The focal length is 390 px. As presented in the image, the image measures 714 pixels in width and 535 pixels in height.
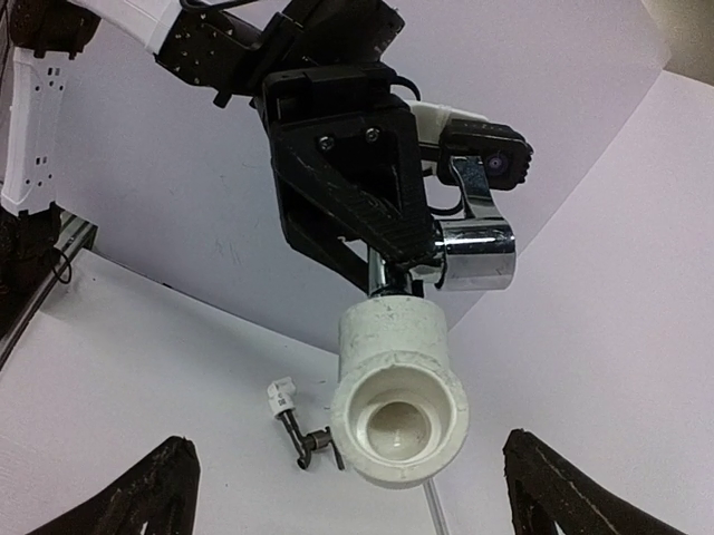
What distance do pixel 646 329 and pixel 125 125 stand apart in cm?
86.2

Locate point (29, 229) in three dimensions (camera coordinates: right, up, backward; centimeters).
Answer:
(-39.0, 4.8, -35.6)

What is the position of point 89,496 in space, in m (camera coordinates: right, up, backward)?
(-0.288, -0.254, -0.307)

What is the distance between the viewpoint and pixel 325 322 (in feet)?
2.531

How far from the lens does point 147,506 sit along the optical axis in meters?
0.067

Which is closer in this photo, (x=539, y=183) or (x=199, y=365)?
(x=199, y=365)

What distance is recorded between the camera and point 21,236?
0.349 meters

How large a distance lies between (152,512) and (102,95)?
62.7cm

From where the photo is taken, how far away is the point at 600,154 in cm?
63.8

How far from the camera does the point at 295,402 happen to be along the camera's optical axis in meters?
0.625

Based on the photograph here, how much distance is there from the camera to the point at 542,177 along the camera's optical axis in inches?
25.83

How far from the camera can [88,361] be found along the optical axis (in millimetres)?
436

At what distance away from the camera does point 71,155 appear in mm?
518

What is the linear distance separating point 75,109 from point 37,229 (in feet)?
0.799

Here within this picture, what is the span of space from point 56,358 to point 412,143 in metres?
0.516

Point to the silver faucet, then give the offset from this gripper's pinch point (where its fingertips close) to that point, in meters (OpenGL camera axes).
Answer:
(474,240), offset (0.044, 0.062, -0.044)

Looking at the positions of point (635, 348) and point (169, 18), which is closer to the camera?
point (169, 18)

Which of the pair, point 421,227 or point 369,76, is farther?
point 369,76
